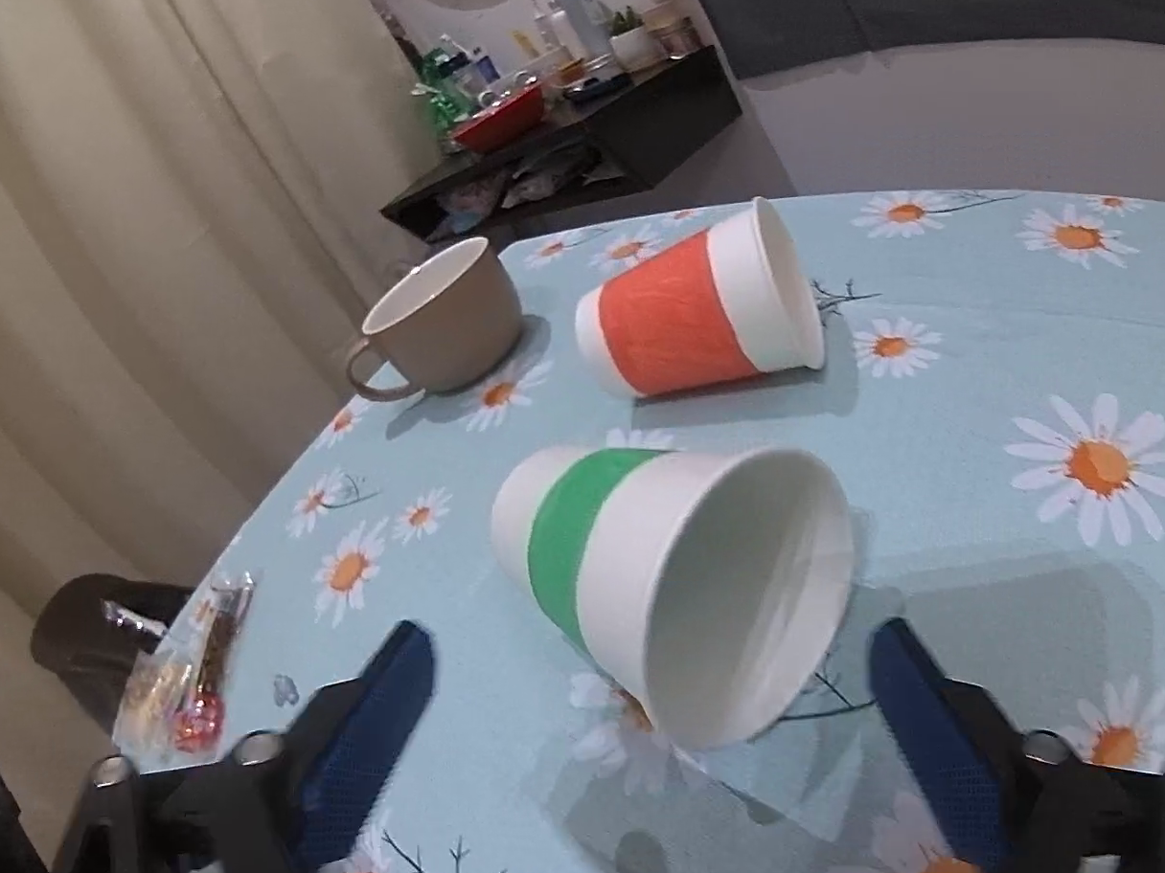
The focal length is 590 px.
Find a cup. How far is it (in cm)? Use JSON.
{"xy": [722, 307], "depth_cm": 20.9}
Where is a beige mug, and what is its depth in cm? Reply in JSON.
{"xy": [451, 316], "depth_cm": 32.5}
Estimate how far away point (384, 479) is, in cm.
33.6
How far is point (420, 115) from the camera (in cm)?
104.6
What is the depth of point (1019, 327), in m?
0.20
